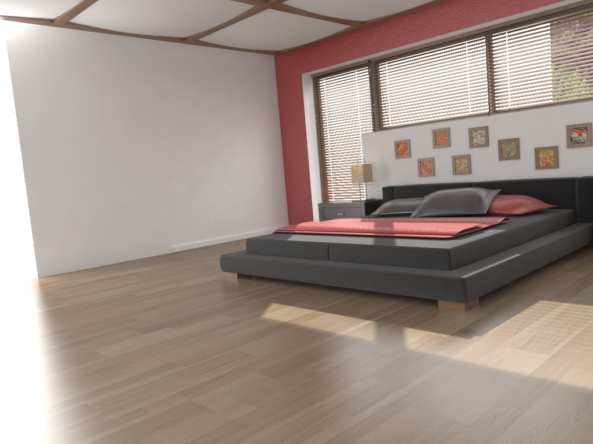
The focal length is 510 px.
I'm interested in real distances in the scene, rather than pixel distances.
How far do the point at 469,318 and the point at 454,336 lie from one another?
0.93 ft

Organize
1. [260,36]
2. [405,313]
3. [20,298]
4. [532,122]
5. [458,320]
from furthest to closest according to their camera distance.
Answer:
[260,36], [532,122], [20,298], [405,313], [458,320]

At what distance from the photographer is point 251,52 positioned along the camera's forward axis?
22.5 ft

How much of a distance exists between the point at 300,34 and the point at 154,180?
232 centimetres

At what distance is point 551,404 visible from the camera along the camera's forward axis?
1651 millimetres

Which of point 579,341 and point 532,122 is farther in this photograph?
point 532,122

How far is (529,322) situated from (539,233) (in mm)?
1538

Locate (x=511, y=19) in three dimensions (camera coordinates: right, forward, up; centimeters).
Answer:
(207, 494, 195)

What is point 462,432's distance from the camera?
5.03 ft

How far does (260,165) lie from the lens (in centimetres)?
697

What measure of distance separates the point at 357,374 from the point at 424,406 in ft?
1.19

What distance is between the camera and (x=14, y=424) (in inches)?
72.6

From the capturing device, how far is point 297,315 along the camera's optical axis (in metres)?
2.92

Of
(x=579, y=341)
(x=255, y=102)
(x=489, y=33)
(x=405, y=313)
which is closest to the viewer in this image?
(x=579, y=341)

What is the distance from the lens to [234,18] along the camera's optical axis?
16.5 feet

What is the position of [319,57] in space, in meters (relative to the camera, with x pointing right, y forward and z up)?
(0.29, 6.55, 2.10)

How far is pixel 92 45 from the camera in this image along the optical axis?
5372mm

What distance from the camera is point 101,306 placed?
11.7 ft

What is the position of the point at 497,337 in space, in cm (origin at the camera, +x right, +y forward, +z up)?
(90, 230, -52)

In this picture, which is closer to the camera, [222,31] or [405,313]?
[405,313]

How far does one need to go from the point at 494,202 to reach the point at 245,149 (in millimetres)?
3476

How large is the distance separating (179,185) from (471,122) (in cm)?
334

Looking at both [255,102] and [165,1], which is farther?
[255,102]
